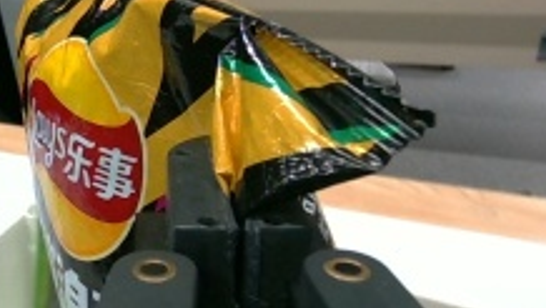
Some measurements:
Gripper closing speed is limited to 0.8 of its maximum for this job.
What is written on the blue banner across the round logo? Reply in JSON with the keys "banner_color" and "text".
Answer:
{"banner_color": "red, not blue", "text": "Lay's 乐事"}
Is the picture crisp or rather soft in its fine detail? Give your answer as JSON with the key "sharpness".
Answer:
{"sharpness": "rather soft, with fine detail blurred"}
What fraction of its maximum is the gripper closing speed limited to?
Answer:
0.8 of maximum
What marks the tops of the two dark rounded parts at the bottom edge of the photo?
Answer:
Each has a brass-coloured ring around a hole.
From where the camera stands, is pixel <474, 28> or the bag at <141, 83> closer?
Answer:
bag at <141, 83>
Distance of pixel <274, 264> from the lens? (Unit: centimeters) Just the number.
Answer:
8.3
